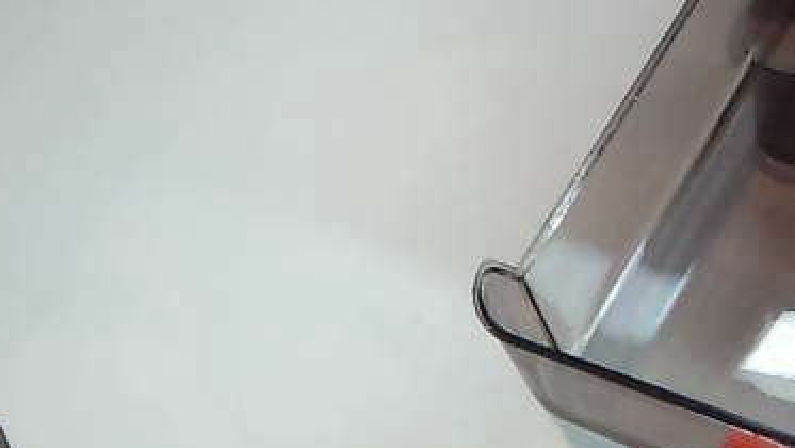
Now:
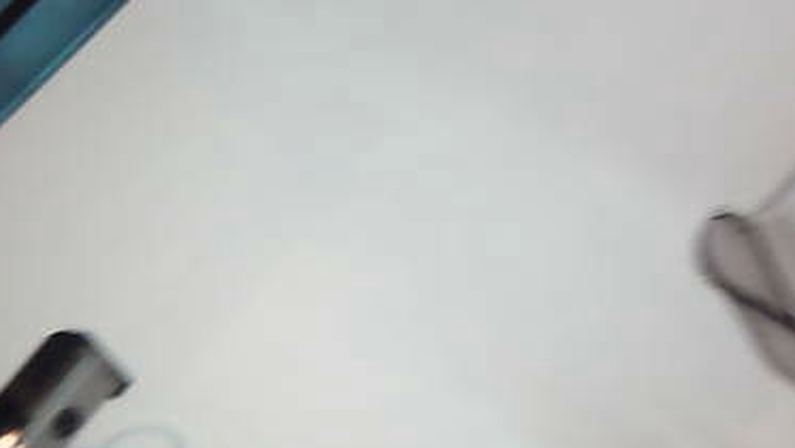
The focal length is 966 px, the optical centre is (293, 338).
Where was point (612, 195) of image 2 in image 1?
[335, 269]
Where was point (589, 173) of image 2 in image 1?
[307, 251]
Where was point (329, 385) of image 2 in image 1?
out of view
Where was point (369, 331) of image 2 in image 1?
out of view
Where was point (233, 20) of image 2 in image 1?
out of view
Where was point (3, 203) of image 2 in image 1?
out of view
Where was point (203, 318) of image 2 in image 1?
out of view
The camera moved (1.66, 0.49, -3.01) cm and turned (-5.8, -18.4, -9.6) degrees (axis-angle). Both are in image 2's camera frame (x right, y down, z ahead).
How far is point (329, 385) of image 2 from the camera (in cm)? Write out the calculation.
Same point in image 1: out of view, so can't triangulate
Estimated depth ≈ 40.5 cm
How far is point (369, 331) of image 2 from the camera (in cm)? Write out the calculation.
Same point in image 1: out of view, so can't triangulate
Estimated depth ≈ 40.9 cm
